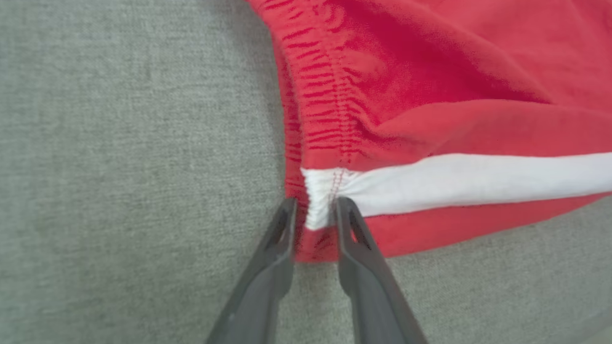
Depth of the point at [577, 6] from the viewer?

That's 17.7 centimetres.

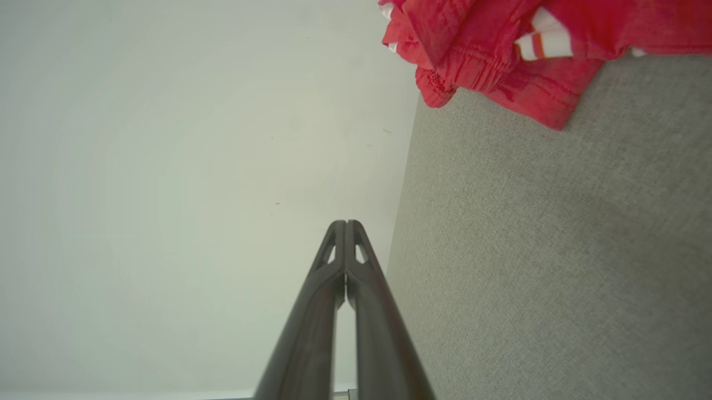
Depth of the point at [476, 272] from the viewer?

That's 20.3 centimetres.

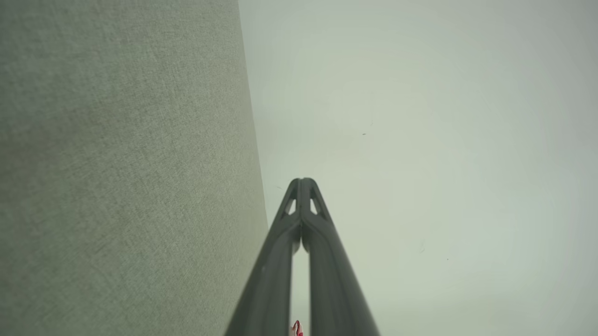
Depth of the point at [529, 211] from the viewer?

That's 56.3 centimetres.

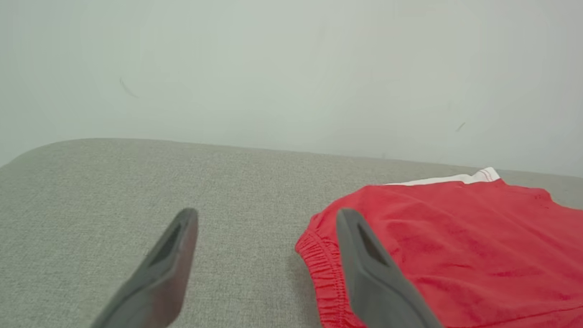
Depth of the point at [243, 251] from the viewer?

That's 25.1 centimetres.

